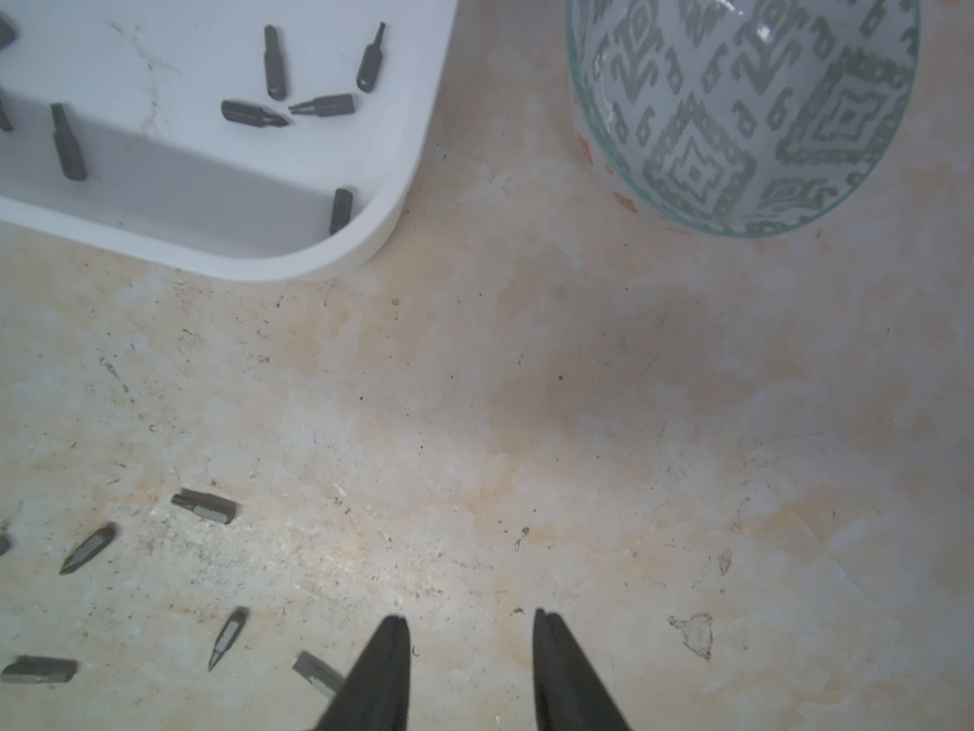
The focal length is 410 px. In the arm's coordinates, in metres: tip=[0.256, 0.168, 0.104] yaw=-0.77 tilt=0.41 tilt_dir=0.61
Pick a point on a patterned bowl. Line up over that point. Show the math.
Patterned bowl: pixel (738, 108)
Spot straight below the gripper: (469, 490)
Offset right in the image: about 0.111 m
Offset up in the image: about 0.154 m
Image right, in the arm's axes = (cos(yaw), sin(yaw)) = (cos(-0.77), sin(-0.77)) = (0.718, -0.696)
Image up, in the arm's axes = (-sin(yaw), cos(yaw)) = (0.696, 0.718)
Move = offset right * image right + offset up * image up = 0.111 * (0.718, -0.696) + 0.154 * (0.696, 0.718) = (0.187, 0.033) m
New position = tip + move = (0.256, 0.168) + (0.187, 0.033) = (0.443, 0.201) m
Length of the move = sqrt(0.187^2 + 0.033^2) = 0.190 m
Lined up to begin with (within 0.02 m)? 0.190 >= 0.02, so no
